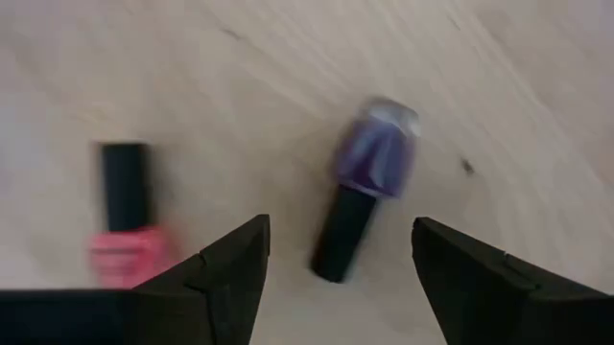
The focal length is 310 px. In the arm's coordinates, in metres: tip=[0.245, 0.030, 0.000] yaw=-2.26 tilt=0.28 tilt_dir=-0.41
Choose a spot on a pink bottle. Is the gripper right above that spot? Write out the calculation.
Pink bottle: at (122, 225)
Going straight down, the gripper lands at: (338, 226)
Gap right in the picture ~ -0.073 m
Gap up in the picture ~ 0.002 m
Picture right, in the arm's axes = (cos(yaw), sin(yaw)) = (cos(-2.26), sin(-2.26)) = (-0.636, -0.772)
Picture up, in the arm's axes = (-sin(yaw), cos(yaw)) = (0.772, -0.636)
Move = gap right * picture right + gap up * picture up = -0.073 * (-0.636, -0.772) + 0.002 * (0.772, -0.636) = (0.048, 0.055) m
Target = tip + move = (0.245, 0.030) + (0.048, 0.055) = (0.293, 0.085) m
Distance to move = sqrt(0.048**2 + 0.055**2) = 0.073 m
Lined up (within 0.02 m)? 0.073 >= 0.02, so no
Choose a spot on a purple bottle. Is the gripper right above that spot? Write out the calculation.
Purple bottle: at (360, 195)
Going straight down, the gripper lands at: (338, 226)
Gap right in the picture ~ 0.007 m
Gap up in the picture ~ 0.012 m
Picture right, in the arm's axes = (cos(yaw), sin(yaw)) = (cos(-2.26), sin(-2.26)) = (-0.636, -0.772)
Picture up, in the arm's axes = (-sin(yaw), cos(yaw)) = (0.772, -0.636)
Move = gap right * picture right + gap up * picture up = 0.007 * (-0.636, -0.772) + 0.012 * (0.772, -0.636) = (0.005, -0.013) m
Target = tip + move = (0.245, 0.030) + (0.005, -0.013) = (0.250, 0.017) m
Distance to move = sqrt(0.005**2 + (-0.013)**2) = 0.014 m
Lined up (within 0.02 m)? 0.014 < 0.02, so yes
